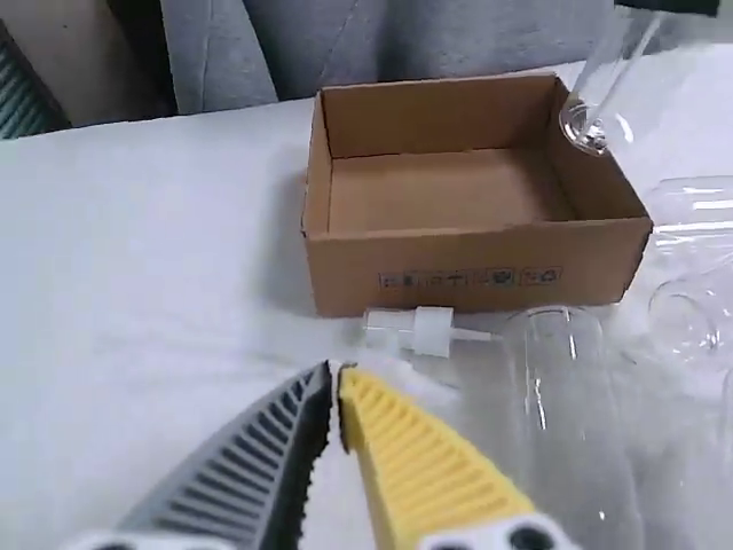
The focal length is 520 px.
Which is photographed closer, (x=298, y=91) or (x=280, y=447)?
(x=280, y=447)

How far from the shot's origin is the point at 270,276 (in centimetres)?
30.7

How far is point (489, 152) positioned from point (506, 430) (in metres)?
0.230

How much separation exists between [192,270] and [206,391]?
0.292ft

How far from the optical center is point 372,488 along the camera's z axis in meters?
0.095

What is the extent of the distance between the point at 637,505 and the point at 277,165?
30.4 cm

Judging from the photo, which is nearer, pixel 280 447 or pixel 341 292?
pixel 280 447

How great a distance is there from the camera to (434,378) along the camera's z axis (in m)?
0.252

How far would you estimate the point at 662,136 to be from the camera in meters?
0.361

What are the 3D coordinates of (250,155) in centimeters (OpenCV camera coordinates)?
(-9.1, -9.4, 39.8)

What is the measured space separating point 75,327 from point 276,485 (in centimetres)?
25.8

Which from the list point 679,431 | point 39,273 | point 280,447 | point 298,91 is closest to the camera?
point 280,447

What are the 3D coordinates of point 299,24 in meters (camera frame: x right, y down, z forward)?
(-0.059, -0.217, 0.444)

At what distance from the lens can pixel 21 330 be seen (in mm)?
301

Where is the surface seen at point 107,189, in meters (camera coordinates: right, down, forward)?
(-0.195, -0.066, 0.387)

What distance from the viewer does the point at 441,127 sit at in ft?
1.254

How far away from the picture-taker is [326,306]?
0.282 meters

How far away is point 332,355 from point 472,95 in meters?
0.216

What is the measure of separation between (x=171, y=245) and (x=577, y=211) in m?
0.261

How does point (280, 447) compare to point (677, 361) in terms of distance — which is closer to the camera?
point (280, 447)

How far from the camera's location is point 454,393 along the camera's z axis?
0.245m

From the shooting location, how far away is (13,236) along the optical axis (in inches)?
14.15

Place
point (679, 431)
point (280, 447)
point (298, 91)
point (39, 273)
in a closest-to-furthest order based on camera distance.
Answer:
point (280, 447) → point (679, 431) → point (39, 273) → point (298, 91)
